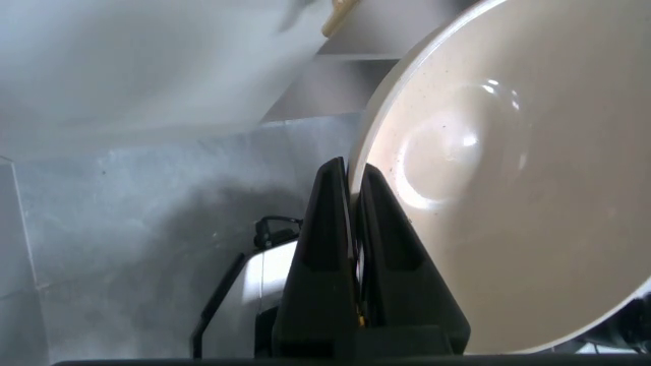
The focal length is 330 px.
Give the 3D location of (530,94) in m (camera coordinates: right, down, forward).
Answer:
(0.092, -0.041, 0.146)

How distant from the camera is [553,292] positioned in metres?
0.149

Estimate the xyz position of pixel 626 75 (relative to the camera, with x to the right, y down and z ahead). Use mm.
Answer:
(118, -43, 128)

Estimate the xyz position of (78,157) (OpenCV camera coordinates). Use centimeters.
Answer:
(-47.9, -5.6, 63.9)

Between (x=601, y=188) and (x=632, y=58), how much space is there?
0.055 m

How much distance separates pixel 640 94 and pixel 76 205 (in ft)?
2.597

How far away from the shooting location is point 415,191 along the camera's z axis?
156 mm

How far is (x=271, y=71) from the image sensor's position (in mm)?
394

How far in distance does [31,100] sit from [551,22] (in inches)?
16.12

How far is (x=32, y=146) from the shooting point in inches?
17.20

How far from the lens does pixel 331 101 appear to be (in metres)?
0.745

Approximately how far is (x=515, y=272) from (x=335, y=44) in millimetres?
387

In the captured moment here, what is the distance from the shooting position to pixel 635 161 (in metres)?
0.138

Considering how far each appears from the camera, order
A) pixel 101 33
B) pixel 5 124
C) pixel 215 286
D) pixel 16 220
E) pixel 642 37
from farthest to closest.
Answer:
pixel 215 286
pixel 16 220
pixel 5 124
pixel 101 33
pixel 642 37

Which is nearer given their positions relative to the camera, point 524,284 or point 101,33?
point 524,284

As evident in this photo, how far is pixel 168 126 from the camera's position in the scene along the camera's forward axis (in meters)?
0.504

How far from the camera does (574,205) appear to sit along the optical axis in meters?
0.154

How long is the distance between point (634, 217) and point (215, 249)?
725 mm

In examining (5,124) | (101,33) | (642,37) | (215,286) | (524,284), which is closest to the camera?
(642,37)

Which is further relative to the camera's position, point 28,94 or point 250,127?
point 250,127

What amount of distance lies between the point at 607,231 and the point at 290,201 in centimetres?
70.8

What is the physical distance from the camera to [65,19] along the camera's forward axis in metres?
0.219
